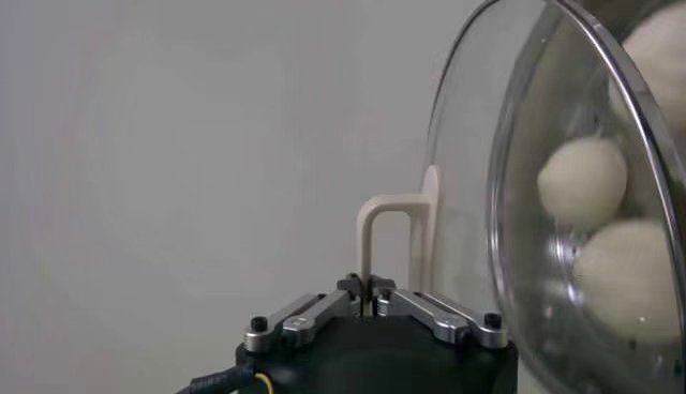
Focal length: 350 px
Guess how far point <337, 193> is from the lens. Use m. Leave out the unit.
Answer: 0.562
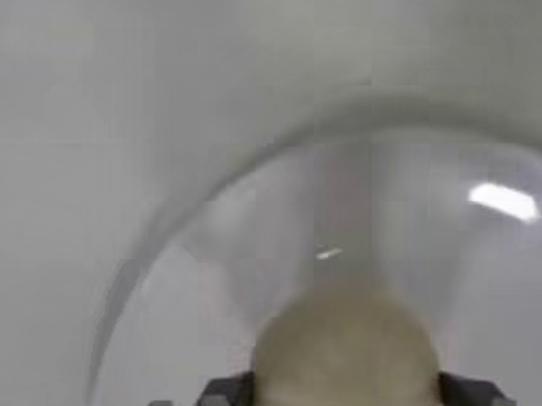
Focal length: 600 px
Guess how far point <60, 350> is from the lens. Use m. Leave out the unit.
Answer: 0.299
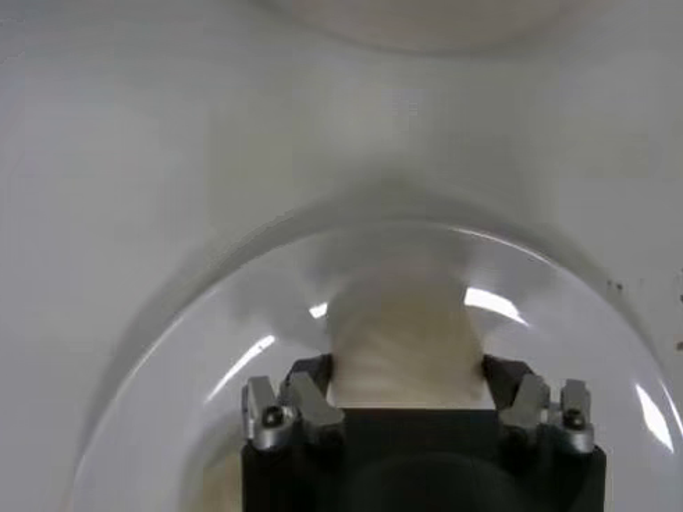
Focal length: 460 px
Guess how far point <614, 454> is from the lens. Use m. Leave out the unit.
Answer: 0.237
